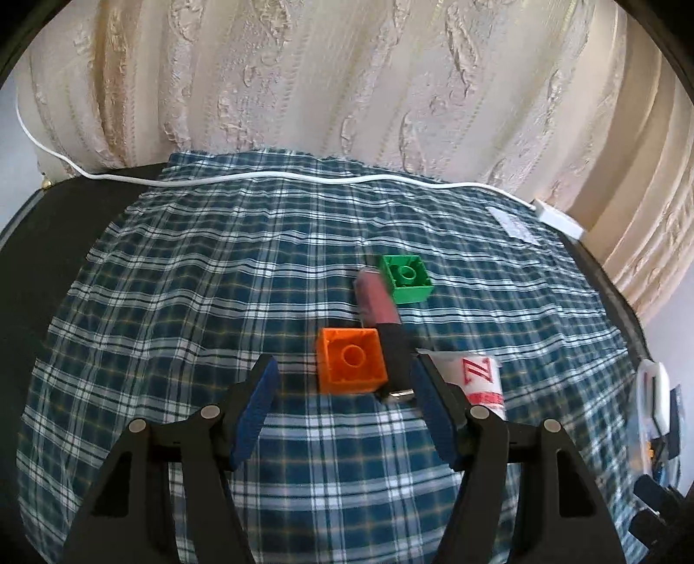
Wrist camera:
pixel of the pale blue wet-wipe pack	Not visible
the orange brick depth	136 millimeters
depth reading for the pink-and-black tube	162 millimeters
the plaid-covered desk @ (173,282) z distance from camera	165 millimeters
